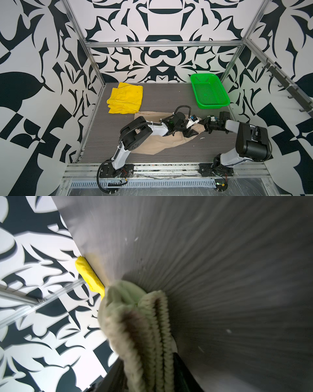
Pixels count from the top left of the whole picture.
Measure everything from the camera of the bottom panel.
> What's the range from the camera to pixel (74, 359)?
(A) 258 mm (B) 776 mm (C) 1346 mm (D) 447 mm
(B) 776 mm
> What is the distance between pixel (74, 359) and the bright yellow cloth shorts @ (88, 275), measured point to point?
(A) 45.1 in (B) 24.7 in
(B) 24.7 in
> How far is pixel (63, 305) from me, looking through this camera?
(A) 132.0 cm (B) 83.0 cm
(B) 83.0 cm
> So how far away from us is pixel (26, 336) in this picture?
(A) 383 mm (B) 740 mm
(B) 740 mm
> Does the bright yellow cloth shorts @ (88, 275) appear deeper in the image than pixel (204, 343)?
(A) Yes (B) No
(A) Yes
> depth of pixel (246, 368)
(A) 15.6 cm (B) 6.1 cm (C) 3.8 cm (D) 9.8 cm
(B) 6.1 cm
